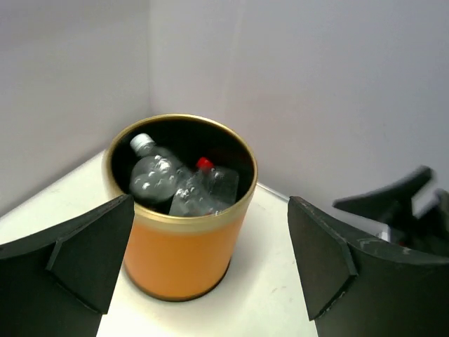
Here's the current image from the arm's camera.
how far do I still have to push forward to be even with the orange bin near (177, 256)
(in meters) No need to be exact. 0.08 m
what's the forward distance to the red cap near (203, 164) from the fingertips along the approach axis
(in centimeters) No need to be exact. 26 cm
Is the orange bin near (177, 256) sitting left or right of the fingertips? left
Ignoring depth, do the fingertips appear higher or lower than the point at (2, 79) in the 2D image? lower
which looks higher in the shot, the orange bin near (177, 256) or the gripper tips the gripper tips
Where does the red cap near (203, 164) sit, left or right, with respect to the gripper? left
